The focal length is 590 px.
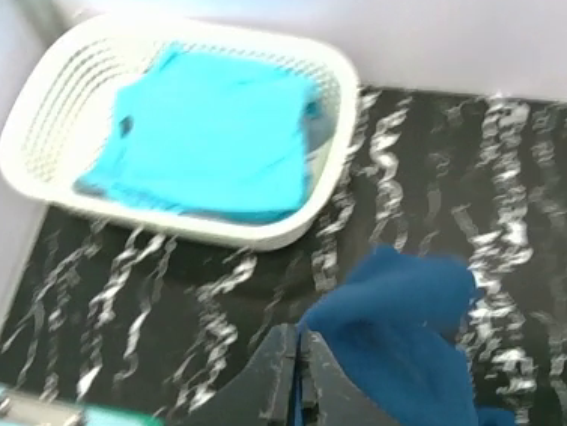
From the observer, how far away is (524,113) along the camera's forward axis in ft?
2.240

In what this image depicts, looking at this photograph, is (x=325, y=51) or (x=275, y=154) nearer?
(x=275, y=154)

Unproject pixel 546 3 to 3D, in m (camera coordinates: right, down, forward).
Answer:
(0.253, -0.200, 0.573)

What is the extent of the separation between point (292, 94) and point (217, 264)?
0.196m

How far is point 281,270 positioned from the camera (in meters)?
0.621

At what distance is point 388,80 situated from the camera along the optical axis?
0.714 metres

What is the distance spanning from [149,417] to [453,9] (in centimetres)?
50.4

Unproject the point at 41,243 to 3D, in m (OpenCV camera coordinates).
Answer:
(-0.273, 0.035, 0.670)

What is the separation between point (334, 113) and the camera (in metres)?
0.648

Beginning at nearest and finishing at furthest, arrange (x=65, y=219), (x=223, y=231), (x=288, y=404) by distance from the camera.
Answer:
(x=288, y=404) < (x=223, y=231) < (x=65, y=219)

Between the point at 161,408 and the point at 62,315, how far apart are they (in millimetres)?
155

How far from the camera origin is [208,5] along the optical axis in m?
0.664

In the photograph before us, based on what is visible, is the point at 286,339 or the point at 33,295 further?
the point at 33,295

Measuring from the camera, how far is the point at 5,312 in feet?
2.076

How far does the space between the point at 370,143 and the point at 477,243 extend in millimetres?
169

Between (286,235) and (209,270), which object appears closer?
(286,235)

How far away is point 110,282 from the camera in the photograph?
637 millimetres

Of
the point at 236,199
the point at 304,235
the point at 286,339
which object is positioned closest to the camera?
the point at 286,339

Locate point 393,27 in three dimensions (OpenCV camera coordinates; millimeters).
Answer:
(117, -195, 639)

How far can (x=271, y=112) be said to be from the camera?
2.044 ft

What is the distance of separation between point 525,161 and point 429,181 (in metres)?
0.110

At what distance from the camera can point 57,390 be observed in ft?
1.913

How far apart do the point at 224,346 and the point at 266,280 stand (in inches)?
3.24
